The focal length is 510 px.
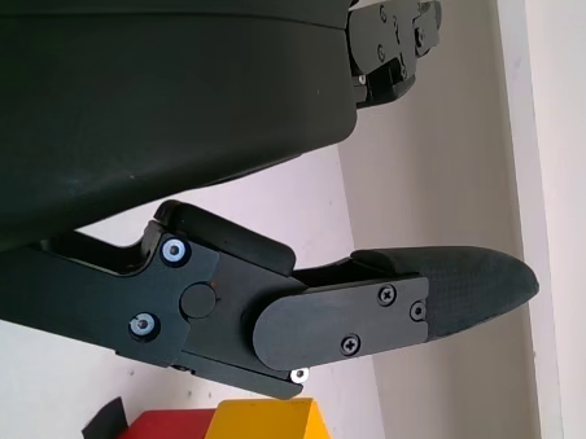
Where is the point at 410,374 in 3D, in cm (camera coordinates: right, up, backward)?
(13.9, -18.4, -58.7)

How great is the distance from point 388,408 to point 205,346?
0.580 metres

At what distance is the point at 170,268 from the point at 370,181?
49.4 centimetres

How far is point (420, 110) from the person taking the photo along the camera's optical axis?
523 mm

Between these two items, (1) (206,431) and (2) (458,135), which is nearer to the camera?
(1) (206,431)

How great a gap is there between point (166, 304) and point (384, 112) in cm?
49.1

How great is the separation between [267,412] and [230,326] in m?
0.123

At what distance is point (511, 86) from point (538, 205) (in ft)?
0.386

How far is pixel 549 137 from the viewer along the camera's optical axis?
481 mm

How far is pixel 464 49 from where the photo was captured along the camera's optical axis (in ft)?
1.626

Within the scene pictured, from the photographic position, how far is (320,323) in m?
0.086

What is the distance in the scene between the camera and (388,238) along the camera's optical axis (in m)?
0.563

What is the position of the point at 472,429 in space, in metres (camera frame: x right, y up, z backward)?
(0.211, -0.246, -0.575)

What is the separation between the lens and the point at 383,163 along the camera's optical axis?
54.8cm

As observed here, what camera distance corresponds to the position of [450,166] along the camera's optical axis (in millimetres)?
523

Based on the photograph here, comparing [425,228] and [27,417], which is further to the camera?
[425,228]

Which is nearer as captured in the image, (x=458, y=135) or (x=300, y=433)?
(x=300, y=433)

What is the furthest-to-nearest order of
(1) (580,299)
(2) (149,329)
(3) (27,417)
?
(1) (580,299) > (3) (27,417) > (2) (149,329)

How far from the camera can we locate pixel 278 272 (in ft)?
0.279

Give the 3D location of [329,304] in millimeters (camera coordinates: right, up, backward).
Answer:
(6, -15, -86)

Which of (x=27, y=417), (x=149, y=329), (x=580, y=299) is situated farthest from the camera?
(x=580, y=299)

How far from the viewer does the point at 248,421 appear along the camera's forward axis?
189 millimetres

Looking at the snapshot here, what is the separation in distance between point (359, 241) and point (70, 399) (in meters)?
0.420
